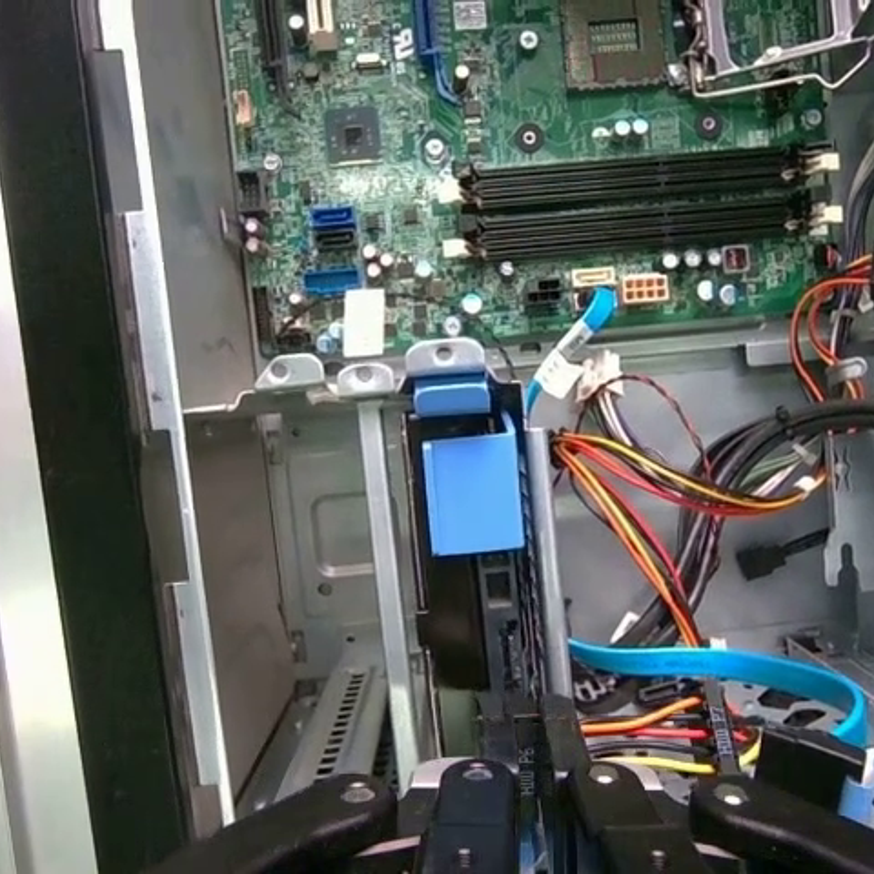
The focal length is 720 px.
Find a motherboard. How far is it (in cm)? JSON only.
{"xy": [481, 162], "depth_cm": 29.4}
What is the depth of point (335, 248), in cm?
28.8
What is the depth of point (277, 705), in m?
0.268
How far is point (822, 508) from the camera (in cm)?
32.1
